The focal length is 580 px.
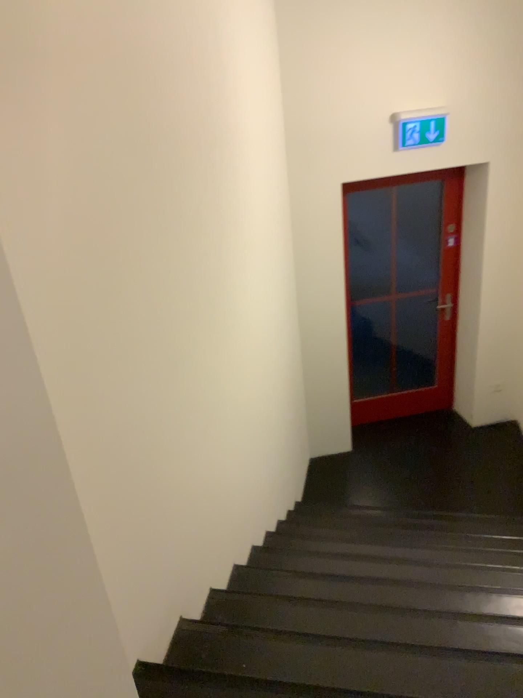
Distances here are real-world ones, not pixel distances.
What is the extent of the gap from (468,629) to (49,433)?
5.01 ft

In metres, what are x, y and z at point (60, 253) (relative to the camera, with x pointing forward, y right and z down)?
(1.15, -0.40, -0.17)

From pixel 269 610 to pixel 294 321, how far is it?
7.59 ft

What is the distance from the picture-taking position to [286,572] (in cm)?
232

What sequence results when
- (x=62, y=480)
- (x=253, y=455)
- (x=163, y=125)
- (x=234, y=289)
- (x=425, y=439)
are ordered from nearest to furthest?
(x=62, y=480), (x=163, y=125), (x=234, y=289), (x=253, y=455), (x=425, y=439)

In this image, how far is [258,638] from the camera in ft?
5.61

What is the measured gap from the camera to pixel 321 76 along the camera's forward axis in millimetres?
3506

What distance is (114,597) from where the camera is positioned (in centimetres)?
137

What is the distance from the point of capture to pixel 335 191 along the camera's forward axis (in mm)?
3783

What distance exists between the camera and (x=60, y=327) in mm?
1146

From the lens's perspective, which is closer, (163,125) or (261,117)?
(163,125)

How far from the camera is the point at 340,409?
177 inches

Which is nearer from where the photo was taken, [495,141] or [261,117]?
[261,117]

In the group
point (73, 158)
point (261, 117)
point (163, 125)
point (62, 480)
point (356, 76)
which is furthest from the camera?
point (356, 76)

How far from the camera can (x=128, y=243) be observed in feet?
4.78

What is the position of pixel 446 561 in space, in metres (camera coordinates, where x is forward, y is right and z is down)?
(2.55, 0.82, 0.97)

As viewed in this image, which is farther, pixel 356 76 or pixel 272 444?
pixel 356 76

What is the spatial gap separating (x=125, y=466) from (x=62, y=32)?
3.16 feet

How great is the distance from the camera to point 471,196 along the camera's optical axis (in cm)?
409

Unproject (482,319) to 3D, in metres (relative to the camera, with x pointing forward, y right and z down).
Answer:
(4.34, 1.66, -0.17)

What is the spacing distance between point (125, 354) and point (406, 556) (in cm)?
180

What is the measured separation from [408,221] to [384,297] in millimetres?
624

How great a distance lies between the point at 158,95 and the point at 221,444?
4.17 feet
